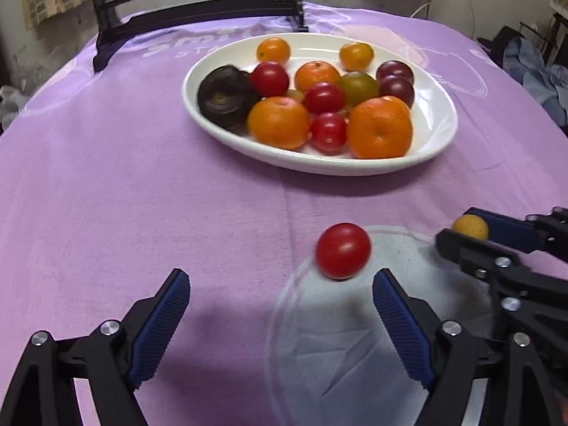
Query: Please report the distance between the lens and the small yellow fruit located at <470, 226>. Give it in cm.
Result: 12.5 centimetres
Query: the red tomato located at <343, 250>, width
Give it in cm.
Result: 3.1 centimetres
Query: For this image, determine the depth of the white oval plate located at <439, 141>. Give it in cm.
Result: 17.8 centimetres
